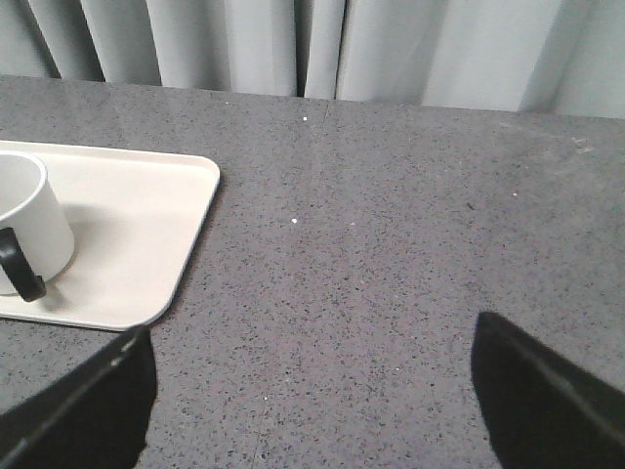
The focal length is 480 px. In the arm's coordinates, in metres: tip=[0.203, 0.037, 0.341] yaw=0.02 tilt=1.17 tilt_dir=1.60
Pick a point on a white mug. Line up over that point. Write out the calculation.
White mug: at (35, 232)
Spot straight below the gripper: below the image
Gap right in the image ≈ -0.228 m
Gap up in the image ≈ 0.214 m
Image right, in the arm's axes = (cos(yaw), sin(yaw)) = (cos(0.02), sin(0.02)) = (1.000, 0.020)
Image up, in the arm's axes = (-sin(yaw), cos(yaw)) = (-0.020, 1.000)
Move = gap right × image right + gap up × image up = -0.228 × (1.000, 0.020) + 0.214 × (-0.020, 1.000) = (-0.232, 0.209) m
Goal = tip + move = (0.203, 0.037) + (-0.232, 0.209) = (-0.029, 0.246) m
Length of the move = √((-0.232)² + 0.209²) = 0.312 m
Lined up to begin with (within 0.02 m)? 0.312 ≥ 0.02, so no
